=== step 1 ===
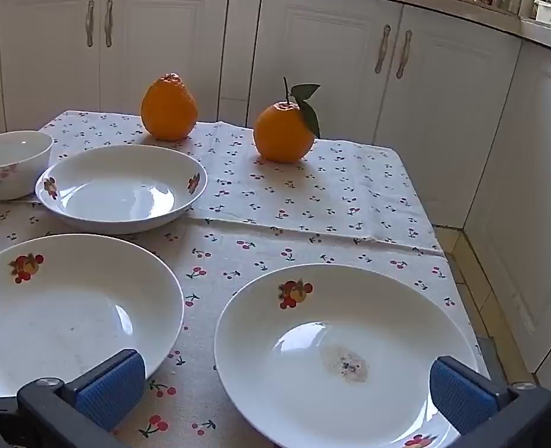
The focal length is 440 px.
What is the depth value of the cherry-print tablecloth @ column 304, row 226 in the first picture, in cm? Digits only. 46.9
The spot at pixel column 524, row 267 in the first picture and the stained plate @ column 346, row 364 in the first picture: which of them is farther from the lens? spot at pixel column 524, row 267 in the first picture
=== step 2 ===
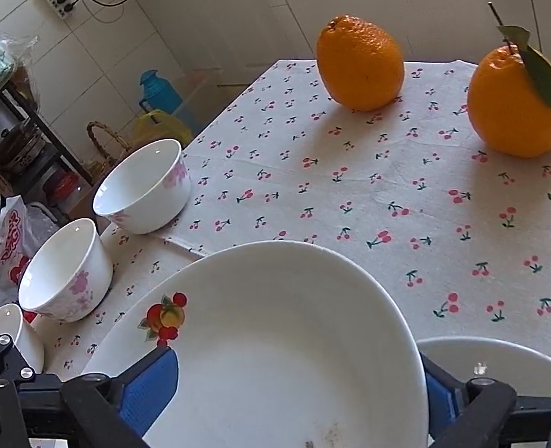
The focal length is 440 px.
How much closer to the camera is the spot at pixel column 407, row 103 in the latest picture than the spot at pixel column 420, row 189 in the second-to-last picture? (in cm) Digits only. 97.4
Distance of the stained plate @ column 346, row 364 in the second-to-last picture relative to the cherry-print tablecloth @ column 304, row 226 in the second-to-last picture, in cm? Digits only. 19.3
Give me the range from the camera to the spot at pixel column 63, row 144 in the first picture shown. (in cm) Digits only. 57.7
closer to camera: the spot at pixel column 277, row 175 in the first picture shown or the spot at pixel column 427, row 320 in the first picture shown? spot at pixel column 427, row 320 in the first picture shown
